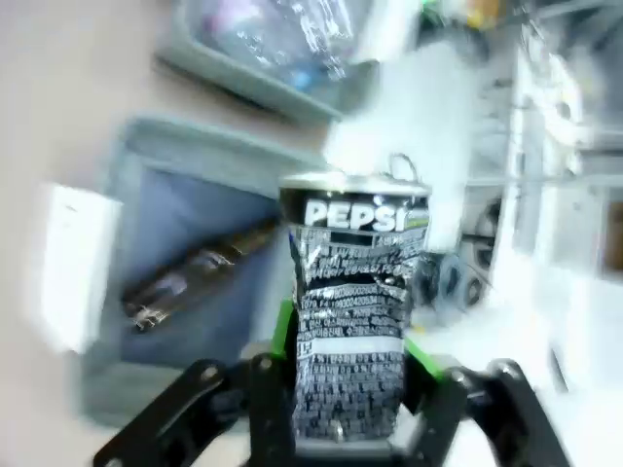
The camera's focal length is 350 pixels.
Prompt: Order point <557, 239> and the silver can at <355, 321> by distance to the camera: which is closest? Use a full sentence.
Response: Between point <557, 239> and the silver can at <355, 321>, the one closer to the camera is the silver can at <355, 321>.

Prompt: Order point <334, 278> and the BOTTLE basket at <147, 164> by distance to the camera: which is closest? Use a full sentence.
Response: Between point <334, 278> and the BOTTLE basket at <147, 164>, the one closer to the camera is point <334, 278>.

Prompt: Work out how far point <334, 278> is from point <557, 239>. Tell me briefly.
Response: Straight-line distance, point <334, 278> to point <557, 239>: 110.9 centimeters.

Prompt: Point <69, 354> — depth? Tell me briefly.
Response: Point <69, 354> has a depth from the camera of 30.0 centimeters.

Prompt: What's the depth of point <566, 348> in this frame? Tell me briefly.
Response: The z-distance from the camera to point <566, 348> is 59.9 centimeters.

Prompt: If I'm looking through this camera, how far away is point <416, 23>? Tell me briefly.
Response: The camera is separated from point <416, 23> by 61.7 centimeters.

